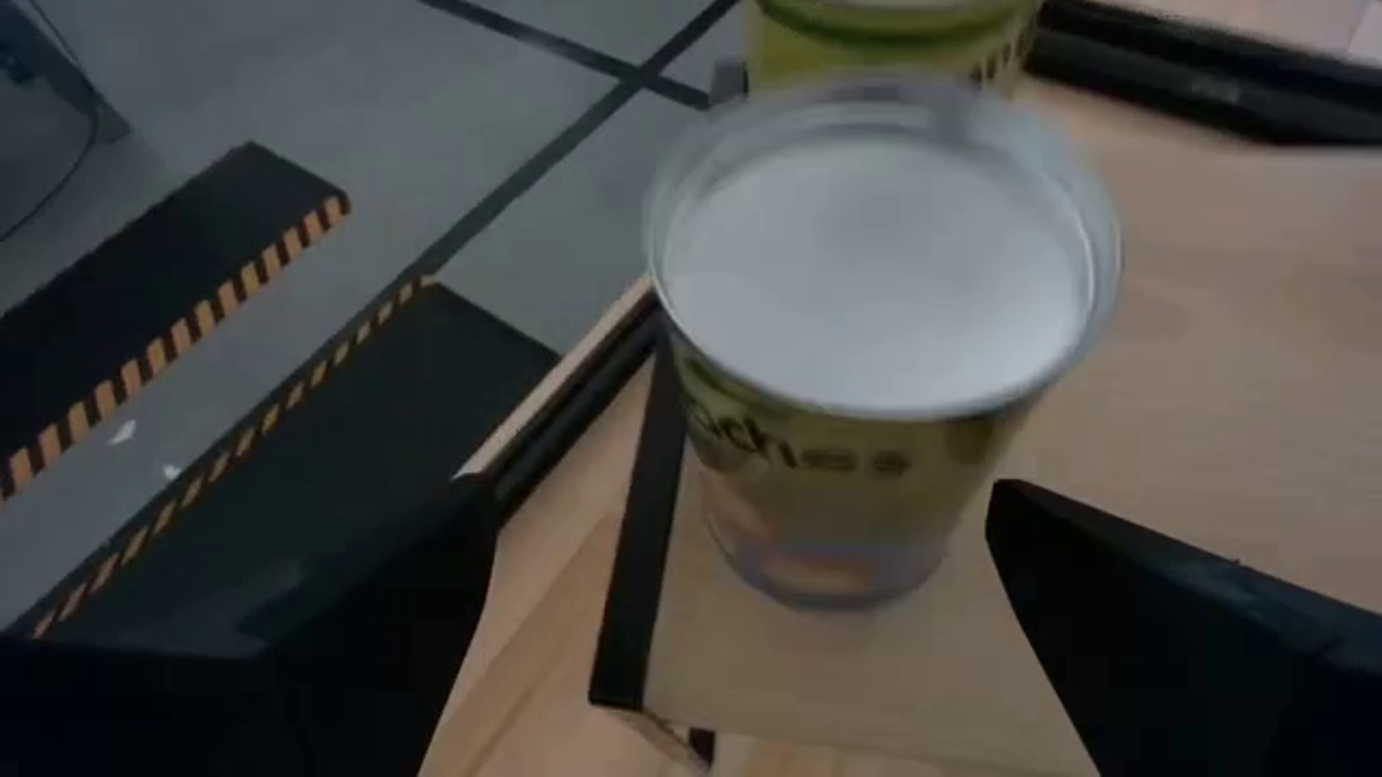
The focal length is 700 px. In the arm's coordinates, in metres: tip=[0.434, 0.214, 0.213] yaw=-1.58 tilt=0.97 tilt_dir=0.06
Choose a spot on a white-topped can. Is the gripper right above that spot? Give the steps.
White-topped can: at (877, 344)
Going straight down, the gripper lands at: (769, 644)
Offset right in the picture ≈ 0.017 m
Offset up in the picture ≈ 0.009 m
Picture right, in the arm's axes = (cos(yaw), sin(yaw)) = (cos(-1.58), sin(-1.58)) = (-0.009, -1.000)
Picture up, in the arm's axes = (-sin(yaw), cos(yaw)) = (1.000, -0.009)
Move = offset right × picture right + offset up × picture up = 0.017 × (-0.009, -1.000) + 0.009 × (1.000, -0.009) = (0.009, -0.017) m
Target = tip + move = (0.434, 0.214) + (0.009, -0.017) = (0.443, 0.197) m
Distance to move = √(0.009² + (-0.017)²) = 0.019 m
Lined up (within 0.02 m)? 0.019 < 0.02, so yes
